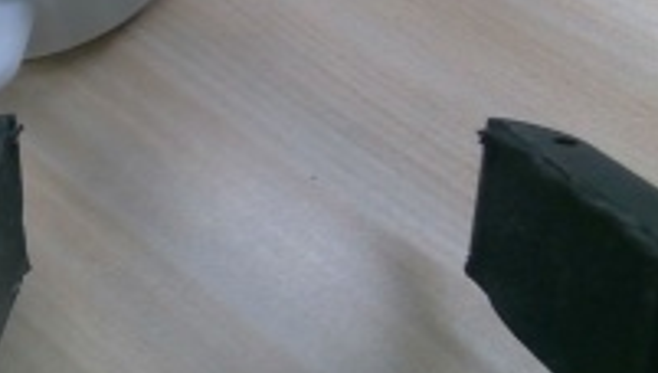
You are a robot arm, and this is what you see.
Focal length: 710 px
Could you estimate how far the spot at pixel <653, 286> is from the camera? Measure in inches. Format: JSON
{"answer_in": 2.9}
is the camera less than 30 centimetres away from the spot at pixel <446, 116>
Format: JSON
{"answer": true}
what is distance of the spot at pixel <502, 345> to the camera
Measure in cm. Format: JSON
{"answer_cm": 12.7}
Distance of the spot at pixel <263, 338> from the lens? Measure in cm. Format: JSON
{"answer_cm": 12.1}
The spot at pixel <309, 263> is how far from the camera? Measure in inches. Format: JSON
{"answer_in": 5.0}
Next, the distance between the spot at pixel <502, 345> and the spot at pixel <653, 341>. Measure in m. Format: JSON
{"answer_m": 0.053}
